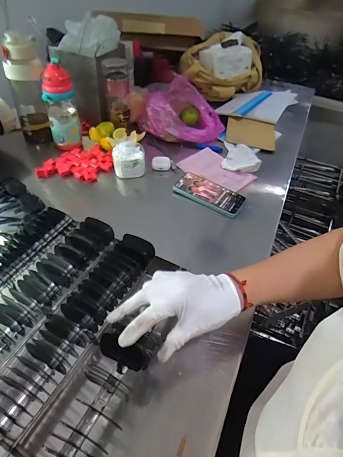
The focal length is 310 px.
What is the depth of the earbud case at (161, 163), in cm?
78.7
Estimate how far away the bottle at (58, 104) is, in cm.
79.0
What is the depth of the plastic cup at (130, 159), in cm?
76.2
